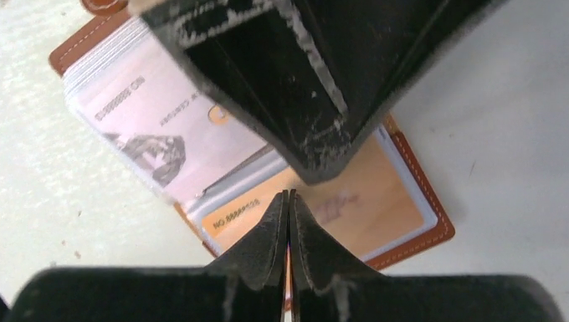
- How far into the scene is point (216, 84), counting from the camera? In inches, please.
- ~3.0 in
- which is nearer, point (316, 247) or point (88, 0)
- point (316, 247)
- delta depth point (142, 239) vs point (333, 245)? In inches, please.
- ~3.5 in
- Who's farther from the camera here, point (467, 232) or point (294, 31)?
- point (467, 232)
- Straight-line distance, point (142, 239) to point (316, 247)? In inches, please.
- ~4.7 in
